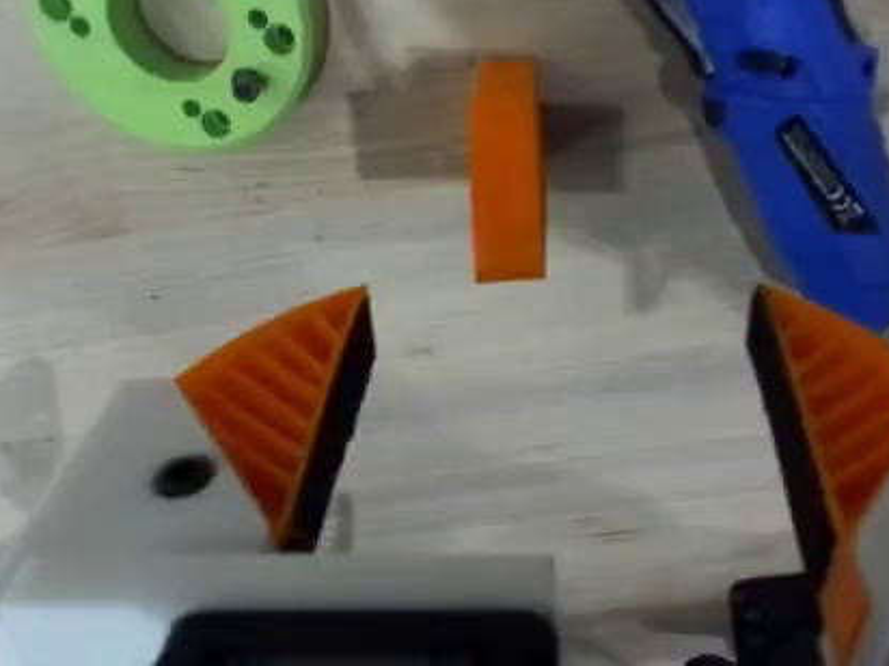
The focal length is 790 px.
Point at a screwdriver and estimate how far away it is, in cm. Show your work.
Pixel: (790, 106)
Opposite edges: (710, 129), (874, 66)
Apparent size = sqrt((874 - 710)**2 + (129 - 66)**2) = 176 px
True size ~ 5.4 cm
Distance = focal length * true size / apparent size = 790 * 5.4 / 176 = 24.2 cm
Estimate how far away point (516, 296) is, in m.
0.323
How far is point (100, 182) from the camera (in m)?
0.297
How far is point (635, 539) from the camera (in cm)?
39.4
